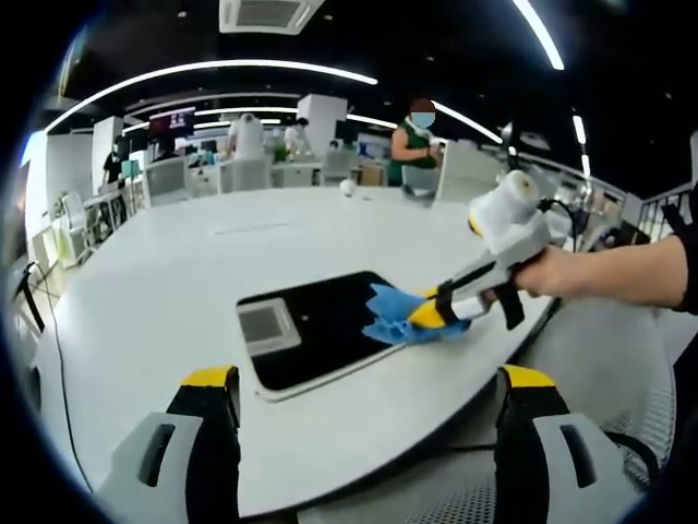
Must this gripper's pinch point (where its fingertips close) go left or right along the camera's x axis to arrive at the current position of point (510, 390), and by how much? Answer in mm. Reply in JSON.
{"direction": "right", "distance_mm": 62}

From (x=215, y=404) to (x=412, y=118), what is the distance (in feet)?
6.72

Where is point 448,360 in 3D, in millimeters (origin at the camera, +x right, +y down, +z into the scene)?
(100, 108, 242)

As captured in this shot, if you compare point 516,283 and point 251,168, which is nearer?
point 516,283

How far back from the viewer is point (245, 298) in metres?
0.30

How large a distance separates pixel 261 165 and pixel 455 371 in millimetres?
2001

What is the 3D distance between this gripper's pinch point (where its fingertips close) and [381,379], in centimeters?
11.2

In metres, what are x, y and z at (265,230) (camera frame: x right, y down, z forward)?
(-0.248, -0.094, 0.549)

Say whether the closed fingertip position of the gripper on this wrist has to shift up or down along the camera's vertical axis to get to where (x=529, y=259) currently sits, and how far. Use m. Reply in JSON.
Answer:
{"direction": "up", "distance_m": 0.059}

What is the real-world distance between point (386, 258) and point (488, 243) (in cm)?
29.1

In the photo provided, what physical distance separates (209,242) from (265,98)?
20.325 feet

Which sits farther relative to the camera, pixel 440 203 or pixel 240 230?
pixel 440 203

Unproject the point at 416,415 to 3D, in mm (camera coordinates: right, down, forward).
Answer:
(49, 135, 178)

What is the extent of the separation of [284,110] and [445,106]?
406.3cm

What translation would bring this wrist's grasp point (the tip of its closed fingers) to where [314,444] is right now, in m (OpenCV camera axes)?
(-0.037, 0.093, 0.021)

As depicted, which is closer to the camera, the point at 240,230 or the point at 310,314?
the point at 310,314

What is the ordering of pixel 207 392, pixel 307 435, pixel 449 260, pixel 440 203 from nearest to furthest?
1. pixel 207 392
2. pixel 307 435
3. pixel 449 260
4. pixel 440 203

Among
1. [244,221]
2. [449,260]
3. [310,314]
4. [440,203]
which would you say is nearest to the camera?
[310,314]

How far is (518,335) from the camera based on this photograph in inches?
11.11

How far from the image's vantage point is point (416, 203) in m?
1.06

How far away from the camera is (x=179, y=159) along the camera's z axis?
55.97 inches

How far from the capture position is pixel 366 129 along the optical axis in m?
5.20

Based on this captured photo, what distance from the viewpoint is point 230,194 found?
0.94 metres

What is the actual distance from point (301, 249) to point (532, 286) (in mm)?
411

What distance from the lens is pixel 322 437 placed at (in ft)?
0.50

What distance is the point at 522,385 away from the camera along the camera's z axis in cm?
7.1

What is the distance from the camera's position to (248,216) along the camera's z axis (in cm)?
64.4
